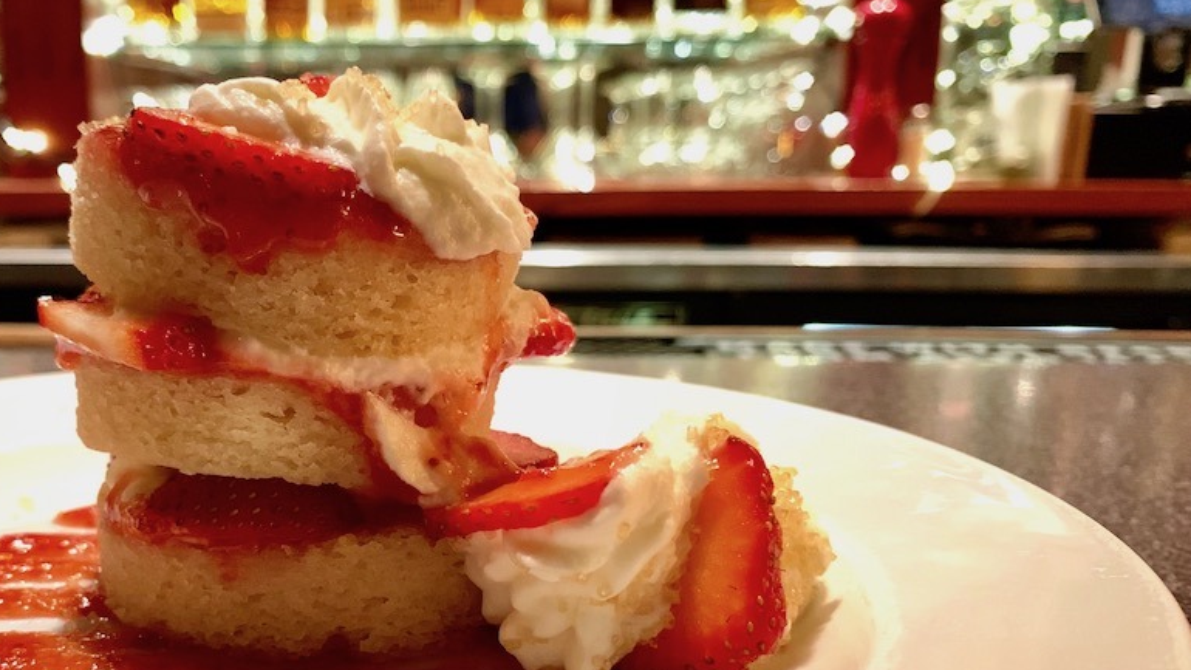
How long would a straight line from the shortcake layer at x=288, y=403 to the sliced strawberry at x=246, y=191 be?
Answer:
3 cm
If I'm looking through this camera, how far away is the strawberry shortcake at x=378, y=407?
Answer:
23 cm
Taking 10 cm as the threshold, is the point at x=175, y=271 beyond it from the camera?
Answer:
yes
What distance separates the point at x=826, y=579 from the camera?
Answer:
24 cm
What is the distance between the point at x=826, y=579 and the strawberry shortcake at x=378, y=407, measured point to point?
Answer:
7 cm
Could you estimate how far the shortcake layer at x=288, y=403 is from the camera?
Answer:
24 cm
What's the camera depth reading for the point at x=178, y=403?
Answer:
24 cm
From this vantage point, how far off is the sliced strawberry at x=246, y=191?
Answer:
22 cm
